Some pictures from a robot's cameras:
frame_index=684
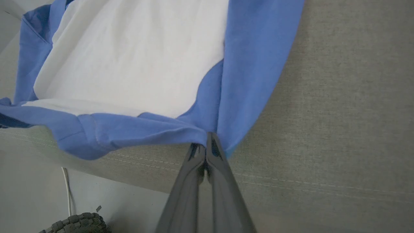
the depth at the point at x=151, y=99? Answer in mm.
182 millimetres
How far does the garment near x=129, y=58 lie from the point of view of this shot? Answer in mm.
206 millimetres
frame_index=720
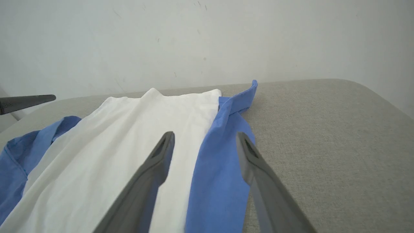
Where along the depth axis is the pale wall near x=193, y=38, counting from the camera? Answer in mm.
541 millimetres
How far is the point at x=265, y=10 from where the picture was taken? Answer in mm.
467 millimetres
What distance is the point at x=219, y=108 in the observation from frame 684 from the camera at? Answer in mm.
142 millimetres
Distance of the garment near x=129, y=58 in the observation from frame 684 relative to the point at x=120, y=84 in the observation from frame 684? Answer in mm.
37 millimetres
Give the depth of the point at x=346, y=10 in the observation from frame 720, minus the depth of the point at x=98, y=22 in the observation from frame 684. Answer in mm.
203 millimetres
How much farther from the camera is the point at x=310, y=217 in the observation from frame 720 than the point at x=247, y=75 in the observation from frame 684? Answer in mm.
25 millimetres
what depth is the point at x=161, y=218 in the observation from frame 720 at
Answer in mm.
193 millimetres
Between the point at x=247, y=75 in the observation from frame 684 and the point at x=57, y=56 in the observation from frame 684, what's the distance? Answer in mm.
282 millimetres
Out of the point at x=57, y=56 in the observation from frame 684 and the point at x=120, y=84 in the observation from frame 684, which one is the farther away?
The point at x=57, y=56 in the observation from frame 684
